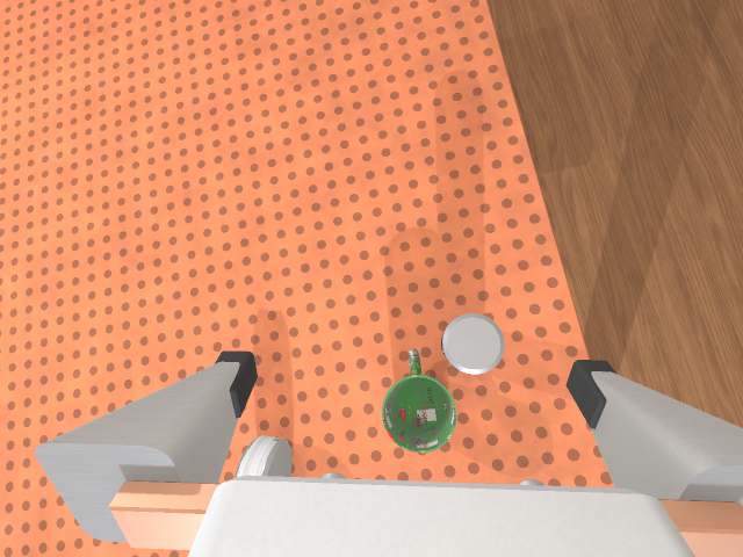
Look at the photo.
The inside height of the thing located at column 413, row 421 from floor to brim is 2.9 inches.
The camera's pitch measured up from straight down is 14°.
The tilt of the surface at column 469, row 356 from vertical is 90°.
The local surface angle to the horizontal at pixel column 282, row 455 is 90°.
